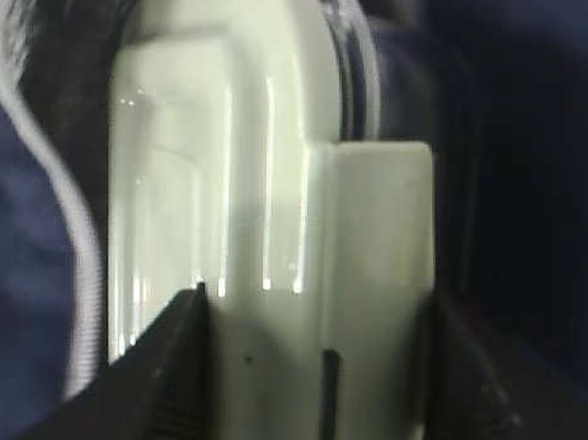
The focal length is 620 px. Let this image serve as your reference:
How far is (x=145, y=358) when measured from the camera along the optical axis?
9.1 centimetres

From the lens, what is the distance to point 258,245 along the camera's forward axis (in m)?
0.100

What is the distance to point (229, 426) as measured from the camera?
106 millimetres

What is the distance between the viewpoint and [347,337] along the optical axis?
3.76 inches

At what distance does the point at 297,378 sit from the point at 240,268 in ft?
0.064

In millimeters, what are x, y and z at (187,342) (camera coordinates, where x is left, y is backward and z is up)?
(16, -96, -19)

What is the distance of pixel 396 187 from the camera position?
3.79 inches

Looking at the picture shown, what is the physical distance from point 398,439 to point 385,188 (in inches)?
1.62

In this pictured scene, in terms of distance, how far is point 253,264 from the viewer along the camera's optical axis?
0.101 metres

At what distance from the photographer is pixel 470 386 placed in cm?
8.6

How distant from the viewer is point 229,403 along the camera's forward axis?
10.6 cm

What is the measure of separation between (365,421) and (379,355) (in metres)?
0.010

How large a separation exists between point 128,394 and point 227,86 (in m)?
0.048

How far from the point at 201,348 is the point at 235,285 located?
0.46 inches

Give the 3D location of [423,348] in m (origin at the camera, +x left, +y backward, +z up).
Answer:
(-0.022, -0.107, -0.022)

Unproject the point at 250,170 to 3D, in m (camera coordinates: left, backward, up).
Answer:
(0.007, -0.099, 0.008)

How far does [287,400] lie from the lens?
98mm
